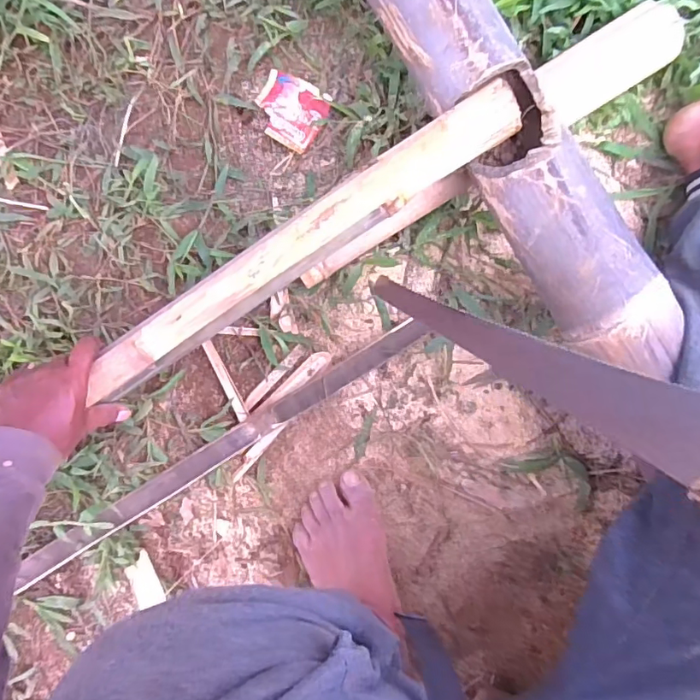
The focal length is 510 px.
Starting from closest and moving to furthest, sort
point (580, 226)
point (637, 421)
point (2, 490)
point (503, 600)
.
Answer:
point (637, 421) < point (2, 490) < point (580, 226) < point (503, 600)

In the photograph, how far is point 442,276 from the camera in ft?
1.986

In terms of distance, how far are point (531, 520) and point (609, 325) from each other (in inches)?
9.50

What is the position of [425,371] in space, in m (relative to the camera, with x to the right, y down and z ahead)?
(0.087, 0.025, 0.594)

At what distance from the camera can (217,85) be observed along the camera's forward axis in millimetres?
623

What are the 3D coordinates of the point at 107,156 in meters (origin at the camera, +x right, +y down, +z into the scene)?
(-0.310, -0.247, 0.632)

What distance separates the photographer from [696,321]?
0.460 metres

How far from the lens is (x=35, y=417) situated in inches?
17.99

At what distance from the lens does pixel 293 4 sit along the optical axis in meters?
0.613

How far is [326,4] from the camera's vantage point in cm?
60.5

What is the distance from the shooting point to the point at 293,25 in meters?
0.588

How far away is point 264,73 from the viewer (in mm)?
620

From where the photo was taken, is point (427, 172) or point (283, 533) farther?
point (283, 533)

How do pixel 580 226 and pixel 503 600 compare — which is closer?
pixel 580 226

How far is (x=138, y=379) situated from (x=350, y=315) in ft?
0.819

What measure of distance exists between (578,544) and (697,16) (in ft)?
1.955

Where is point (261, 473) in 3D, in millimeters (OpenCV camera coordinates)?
(-105, 146, 602)

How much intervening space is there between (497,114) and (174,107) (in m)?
0.402

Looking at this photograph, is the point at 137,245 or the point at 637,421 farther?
the point at 137,245

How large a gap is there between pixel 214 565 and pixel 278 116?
0.547 metres

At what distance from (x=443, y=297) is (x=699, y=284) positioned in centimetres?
24.8

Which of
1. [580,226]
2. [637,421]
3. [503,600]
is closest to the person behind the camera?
[637,421]

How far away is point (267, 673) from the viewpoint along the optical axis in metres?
0.248
